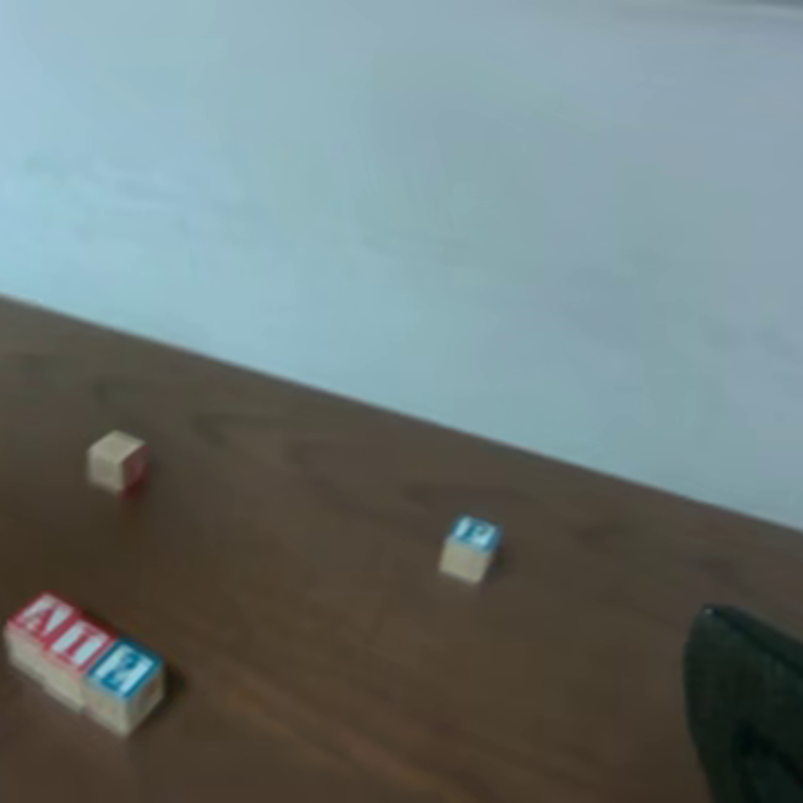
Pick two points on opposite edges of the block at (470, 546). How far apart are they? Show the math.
Physical size ≈ 4.1 cm
Endpoints: (460, 578), (479, 521)
Size in pixels = √((479 − 460)² + (578 − 521)²) = 60 px
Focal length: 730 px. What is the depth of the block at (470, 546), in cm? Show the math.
Depth = focal length × physical size / size in pixels = 730 × 4.1 / 60 = 49.9 cm
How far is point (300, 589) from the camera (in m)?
0.483
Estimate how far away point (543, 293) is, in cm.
61.0
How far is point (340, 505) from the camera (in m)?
0.559
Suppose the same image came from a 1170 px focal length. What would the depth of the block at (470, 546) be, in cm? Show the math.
Depth = focal length × physical size / size in pixels = 1170 × 4.1 / 60 = 80.0 cm
